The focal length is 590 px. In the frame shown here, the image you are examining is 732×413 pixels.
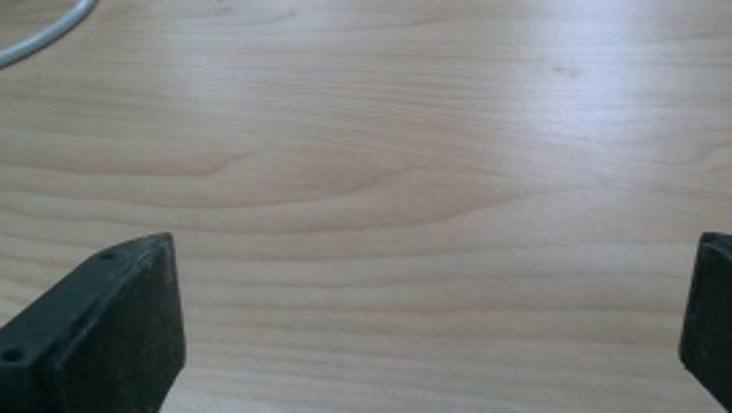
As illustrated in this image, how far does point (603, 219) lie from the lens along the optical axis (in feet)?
0.551

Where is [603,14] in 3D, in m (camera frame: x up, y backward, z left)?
(0.080, -0.244, -0.099)

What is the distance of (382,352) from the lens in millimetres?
146

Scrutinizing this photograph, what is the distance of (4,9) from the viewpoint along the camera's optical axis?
304mm

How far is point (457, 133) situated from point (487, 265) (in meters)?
0.057

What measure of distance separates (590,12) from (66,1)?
251 mm

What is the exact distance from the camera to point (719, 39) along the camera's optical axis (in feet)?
0.737

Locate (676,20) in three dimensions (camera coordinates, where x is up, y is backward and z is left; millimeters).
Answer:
(76, -237, -126)

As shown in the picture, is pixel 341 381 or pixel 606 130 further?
pixel 606 130

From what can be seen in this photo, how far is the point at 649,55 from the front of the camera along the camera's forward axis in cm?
22.2

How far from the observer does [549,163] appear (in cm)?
18.7

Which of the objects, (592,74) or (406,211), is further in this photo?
(592,74)

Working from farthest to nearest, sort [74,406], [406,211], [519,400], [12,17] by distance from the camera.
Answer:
1. [12,17]
2. [406,211]
3. [519,400]
4. [74,406]

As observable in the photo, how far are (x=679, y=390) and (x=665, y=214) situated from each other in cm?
5.6

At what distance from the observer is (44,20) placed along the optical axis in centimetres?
29.0

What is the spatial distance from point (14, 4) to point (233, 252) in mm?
224

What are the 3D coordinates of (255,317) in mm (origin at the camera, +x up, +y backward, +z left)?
(-30, -157, 29)

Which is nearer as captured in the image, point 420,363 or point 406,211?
point 420,363

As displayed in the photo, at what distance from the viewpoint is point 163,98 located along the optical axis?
0.233m

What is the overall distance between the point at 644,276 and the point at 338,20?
17.1cm

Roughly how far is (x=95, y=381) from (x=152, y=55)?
0.215 meters

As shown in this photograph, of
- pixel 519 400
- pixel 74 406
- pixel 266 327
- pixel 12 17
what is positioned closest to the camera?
pixel 74 406

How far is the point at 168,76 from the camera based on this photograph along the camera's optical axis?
0.244 metres
